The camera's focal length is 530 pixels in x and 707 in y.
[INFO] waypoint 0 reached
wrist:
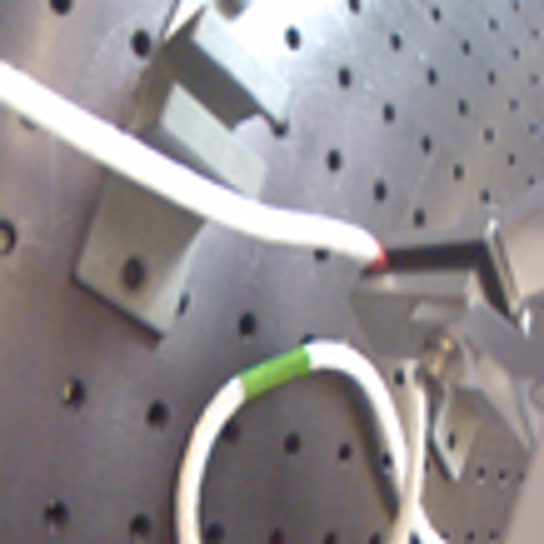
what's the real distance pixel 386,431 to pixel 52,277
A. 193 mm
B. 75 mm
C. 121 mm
C
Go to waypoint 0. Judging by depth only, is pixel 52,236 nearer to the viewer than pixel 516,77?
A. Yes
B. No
A
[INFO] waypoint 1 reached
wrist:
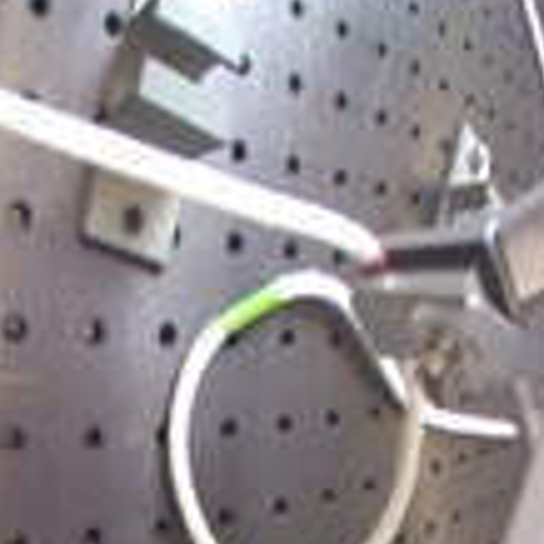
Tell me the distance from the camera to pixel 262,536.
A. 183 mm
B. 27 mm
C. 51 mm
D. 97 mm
A
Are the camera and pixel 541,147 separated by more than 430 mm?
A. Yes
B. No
B
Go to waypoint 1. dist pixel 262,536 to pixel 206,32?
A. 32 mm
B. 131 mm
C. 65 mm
B
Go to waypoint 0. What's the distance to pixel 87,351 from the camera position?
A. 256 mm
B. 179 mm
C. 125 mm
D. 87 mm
C
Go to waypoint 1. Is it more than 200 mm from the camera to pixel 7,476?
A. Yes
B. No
B
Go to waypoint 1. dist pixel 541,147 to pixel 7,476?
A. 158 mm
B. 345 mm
B
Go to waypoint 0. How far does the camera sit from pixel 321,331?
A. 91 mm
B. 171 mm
B
